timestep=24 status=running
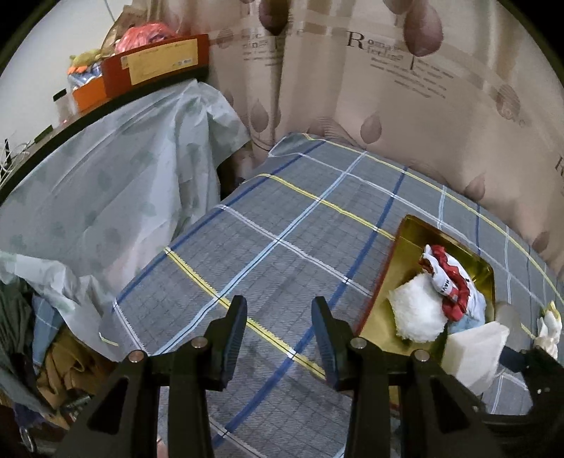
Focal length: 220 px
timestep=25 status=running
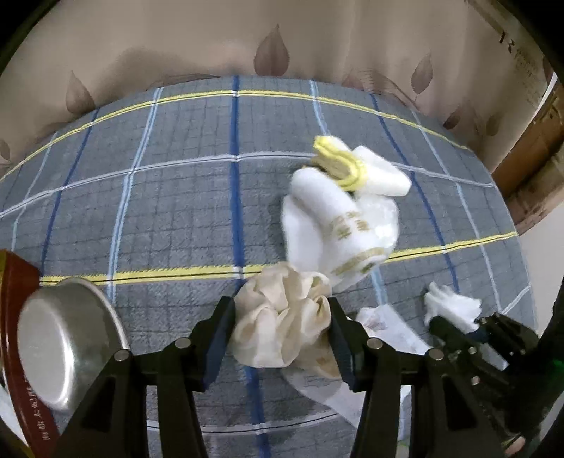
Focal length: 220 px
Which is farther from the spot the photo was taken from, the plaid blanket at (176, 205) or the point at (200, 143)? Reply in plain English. The point at (200, 143), by depth.
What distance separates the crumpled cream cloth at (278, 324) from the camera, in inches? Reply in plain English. 3.8 inches, roughly.
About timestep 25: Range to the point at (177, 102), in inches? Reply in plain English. It's 8.0 inches away.
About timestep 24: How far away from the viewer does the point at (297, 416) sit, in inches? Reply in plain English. It's roughly 6.0 inches from the lens.
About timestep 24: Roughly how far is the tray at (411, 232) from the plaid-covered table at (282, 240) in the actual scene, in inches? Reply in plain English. The distance is about 7.5 inches.
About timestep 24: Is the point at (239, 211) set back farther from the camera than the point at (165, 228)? No
